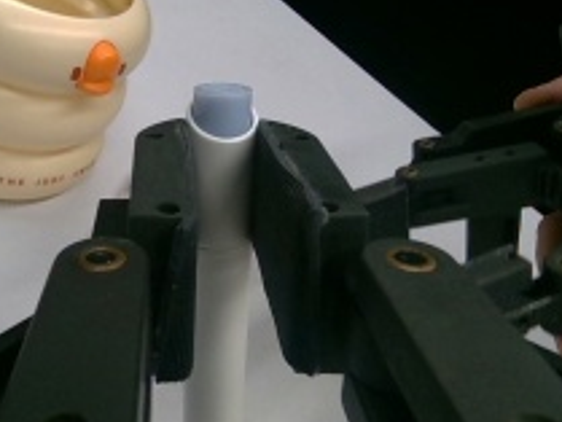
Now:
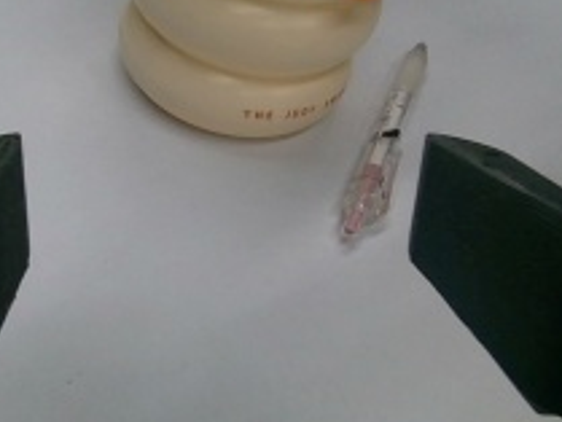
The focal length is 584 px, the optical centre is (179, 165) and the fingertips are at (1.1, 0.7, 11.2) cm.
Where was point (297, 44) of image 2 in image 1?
[44, 125]
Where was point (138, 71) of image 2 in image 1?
out of view
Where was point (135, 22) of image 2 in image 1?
out of view
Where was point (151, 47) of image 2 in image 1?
out of view
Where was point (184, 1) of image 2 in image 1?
out of view
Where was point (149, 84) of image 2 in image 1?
out of view
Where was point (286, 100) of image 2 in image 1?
[36, 171]
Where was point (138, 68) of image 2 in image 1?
out of view
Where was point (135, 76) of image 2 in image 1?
out of view
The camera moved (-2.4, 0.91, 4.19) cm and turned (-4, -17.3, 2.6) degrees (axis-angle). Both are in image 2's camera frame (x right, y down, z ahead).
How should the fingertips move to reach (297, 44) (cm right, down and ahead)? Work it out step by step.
Match in image 1: (44, 125)
Lens distortion: small
With the camera's turn undone = (44, 125) rotated by (4, 17.3, -2.6) degrees = (220, 87)
Disparity in x = 220 − 297 = -77 px
Pixels from centre = 220 − 179 = 41 px
Depth = (focal length × move right − pixels from centre × move ahead) / disparity = (584 × (-2.4) − 41 × 4.19) / (-77) = (-1401.6 − 171.79) / (-77) = -1573.39 / (-77) = 20.4 cm
Right of the camera = (x − centre x) × depth / focal length = (297 − 179) × 20.4 / 584 = 4.1 cm
Down from the camera = (y − centre y) × depth / focal length = (44 − 165) × 20.4 / 584 = -4.2 cm
From the fingertips = (right, down, depth) − fingertips = (4.1, -4.2, 20.4) − (1.1, 0.7, 11.2) = (3.0, -4.9, 9.2) cm
Would the fingertips close on that exact spot? no
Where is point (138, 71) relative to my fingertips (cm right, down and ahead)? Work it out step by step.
Match in image 1: out of view, so can't triangulate
Estimated depth ≈ 23.7 cm
Right of the camera = (x − centre x) × depth / focal length = (138 − 179) × 23.7 / 584 = -1.7 cm
Down from the camera = (y − centre y) × depth / focal length = (71 − 165) × 23.7 / 584 = -3.8 cm
From the fingertips = (right, down, depth) − fingertips = (-1.7, -3.8, 23.7) − (1.1, 0.7, 11.2) = (-2.8, -4.5, 12.5) cm
Would the fingertips close on that exact spot? no
